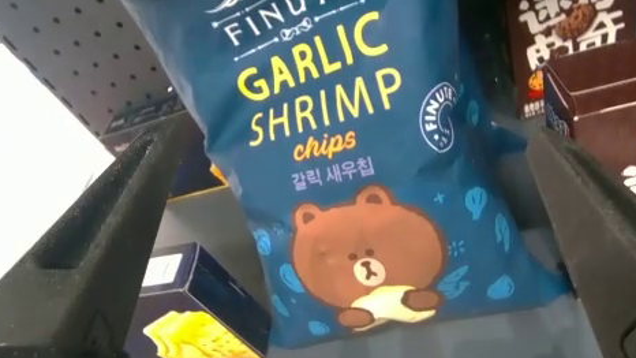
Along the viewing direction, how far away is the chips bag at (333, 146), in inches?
8.8
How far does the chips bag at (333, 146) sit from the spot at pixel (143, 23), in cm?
12.4
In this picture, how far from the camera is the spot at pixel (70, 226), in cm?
8.5
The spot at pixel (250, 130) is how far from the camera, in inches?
9.7
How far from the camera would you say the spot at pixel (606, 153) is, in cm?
19.4
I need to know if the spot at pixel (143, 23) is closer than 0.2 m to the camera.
No.
